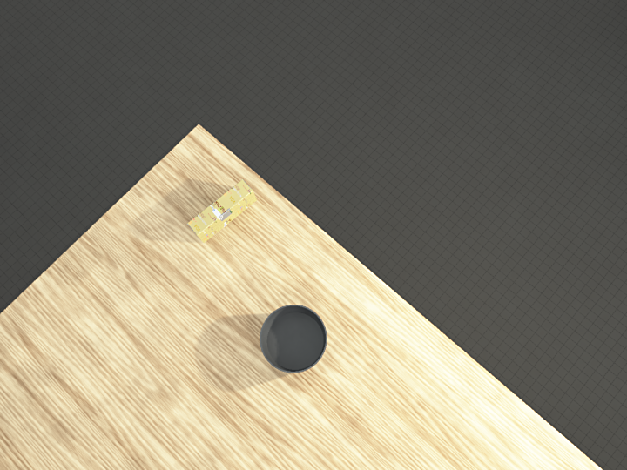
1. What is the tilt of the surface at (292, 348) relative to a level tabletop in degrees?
0 deg
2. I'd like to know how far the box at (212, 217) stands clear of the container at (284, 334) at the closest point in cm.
17.0 cm
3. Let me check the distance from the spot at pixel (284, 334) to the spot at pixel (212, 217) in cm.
21.5 cm
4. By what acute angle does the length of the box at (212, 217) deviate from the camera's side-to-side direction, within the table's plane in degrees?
41 deg
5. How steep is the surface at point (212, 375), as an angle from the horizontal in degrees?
0 deg
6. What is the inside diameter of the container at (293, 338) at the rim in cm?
9.4 cm
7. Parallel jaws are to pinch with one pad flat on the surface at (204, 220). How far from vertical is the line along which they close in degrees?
0 deg
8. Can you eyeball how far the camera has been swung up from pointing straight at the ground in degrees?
16 deg
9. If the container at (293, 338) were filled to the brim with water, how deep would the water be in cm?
4.1 cm
